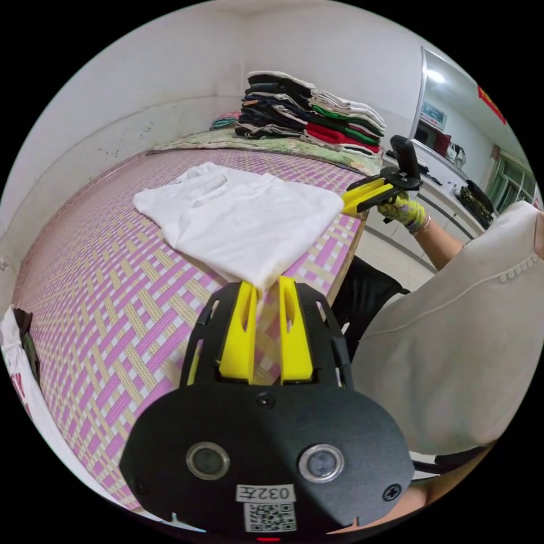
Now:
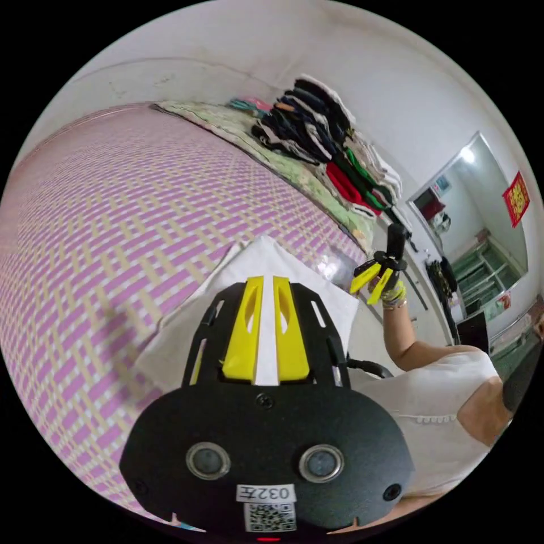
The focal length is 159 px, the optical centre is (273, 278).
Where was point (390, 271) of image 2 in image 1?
moved
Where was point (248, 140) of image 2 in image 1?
[236, 140]
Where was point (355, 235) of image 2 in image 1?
[354, 166]
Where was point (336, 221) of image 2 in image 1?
[331, 162]
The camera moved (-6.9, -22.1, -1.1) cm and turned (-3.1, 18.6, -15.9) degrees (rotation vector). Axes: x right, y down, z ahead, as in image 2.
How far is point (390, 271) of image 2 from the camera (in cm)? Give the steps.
In image 1: it moved, so can't triangulate
Depth: about 29.3 cm
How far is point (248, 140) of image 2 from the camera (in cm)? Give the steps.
In image 1: (236, 140)
Lens distortion: too large to triangulate
Depth: about 62.5 cm
